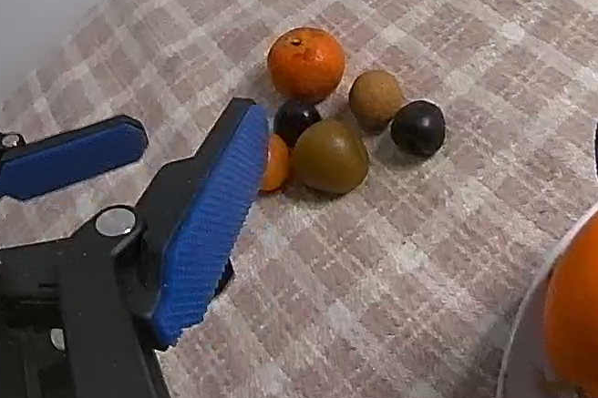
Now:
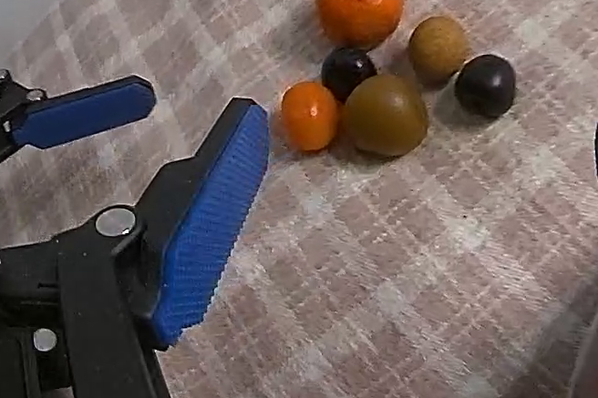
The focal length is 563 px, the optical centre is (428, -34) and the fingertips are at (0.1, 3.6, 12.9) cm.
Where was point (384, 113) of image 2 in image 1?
[330, 155]
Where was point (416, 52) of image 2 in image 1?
[355, 101]
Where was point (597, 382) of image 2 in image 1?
[528, 380]
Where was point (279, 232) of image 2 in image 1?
[240, 264]
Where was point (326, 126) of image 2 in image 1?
[279, 168]
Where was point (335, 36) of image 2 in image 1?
[285, 91]
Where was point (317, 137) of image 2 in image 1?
[272, 179]
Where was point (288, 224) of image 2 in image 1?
[248, 257]
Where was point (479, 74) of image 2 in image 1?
[412, 117]
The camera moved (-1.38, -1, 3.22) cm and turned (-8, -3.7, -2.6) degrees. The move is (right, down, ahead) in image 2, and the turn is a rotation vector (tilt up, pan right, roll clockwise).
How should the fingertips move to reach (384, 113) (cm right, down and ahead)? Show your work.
Same point in image 1: (330, 155)
Lens distortion: too large to triangulate
Depth by eye ≈ 20.3 cm
Right of the camera = (x − centre x) × depth / focal length = (384 − 428) × 20.3 / 563 = -1.6 cm
Down from the camera = (y − centre y) × depth / focal length = (113 − (-34)) × 20.3 / 563 = 5.3 cm
Offset = (right, down, depth) − fingertips = (-1.6, 5.3, 20.3) − (0.1, 3.6, 12.9) = (-1.7, 1.7, 7.4) cm
Between the fingers? no
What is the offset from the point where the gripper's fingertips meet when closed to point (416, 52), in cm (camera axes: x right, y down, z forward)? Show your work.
Same point in image 1: (355, 101)
Lens distortion: too large to triangulate
Depth by eye ≈ 22.8 cm
Right of the camera = (x − centre x) × depth / focal length = (416 − 428) × 22.8 / 563 = -0.5 cm
Down from the camera = (y − centre y) × depth / focal length = (52 − (-34)) × 22.8 / 563 = 3.5 cm
Offset = (right, down, depth) − fingertips = (-0.5, 3.5, 22.8) − (0.1, 3.6, 12.9) = (-0.6, -0.1, 9.9) cm
Between the fingers? no
